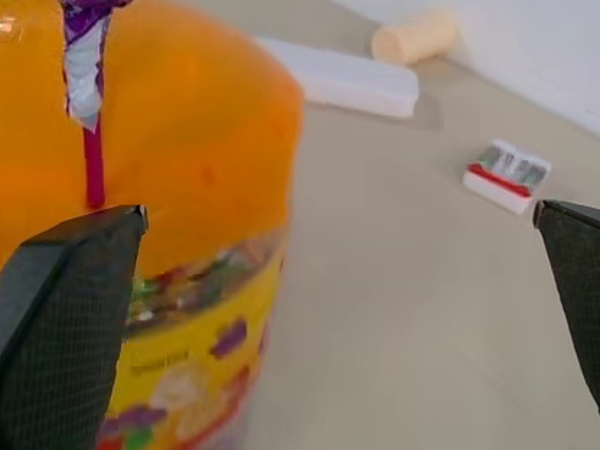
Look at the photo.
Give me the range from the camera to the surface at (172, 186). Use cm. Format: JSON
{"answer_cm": 13.2}

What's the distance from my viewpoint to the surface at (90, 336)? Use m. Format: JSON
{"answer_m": 0.078}

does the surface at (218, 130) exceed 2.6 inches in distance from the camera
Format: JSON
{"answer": true}

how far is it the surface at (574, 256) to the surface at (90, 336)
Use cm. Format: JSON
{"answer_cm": 7.4}

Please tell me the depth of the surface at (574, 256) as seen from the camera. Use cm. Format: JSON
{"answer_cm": 9.0}

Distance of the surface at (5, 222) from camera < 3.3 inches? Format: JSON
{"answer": false}

